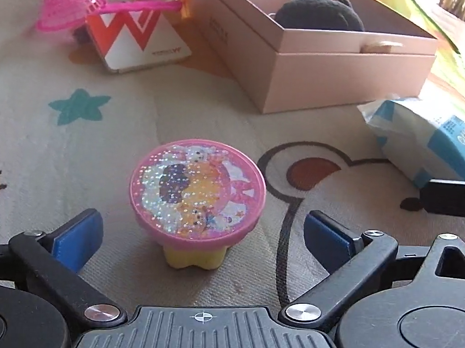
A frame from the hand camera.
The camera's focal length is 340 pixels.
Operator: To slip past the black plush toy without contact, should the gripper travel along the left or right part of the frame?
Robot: left
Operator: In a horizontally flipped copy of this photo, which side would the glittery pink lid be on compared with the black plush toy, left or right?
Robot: right
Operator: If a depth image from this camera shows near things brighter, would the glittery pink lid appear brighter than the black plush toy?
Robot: yes
